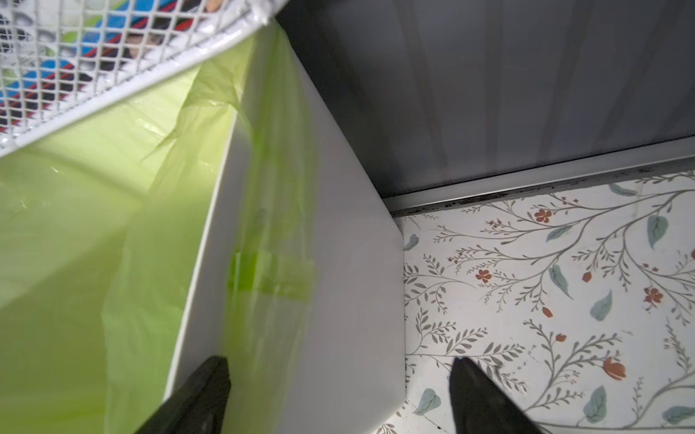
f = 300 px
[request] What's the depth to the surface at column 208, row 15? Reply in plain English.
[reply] The distance from the camera to the surface at column 208, row 15 is 8.0 cm.
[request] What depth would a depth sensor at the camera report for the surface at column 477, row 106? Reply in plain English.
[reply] The z-distance from the camera to the surface at column 477, row 106 is 29.1 cm.
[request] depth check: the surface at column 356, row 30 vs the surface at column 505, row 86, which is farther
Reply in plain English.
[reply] As for the surface at column 356, row 30 and the surface at column 505, row 86, the farther away is the surface at column 505, row 86.
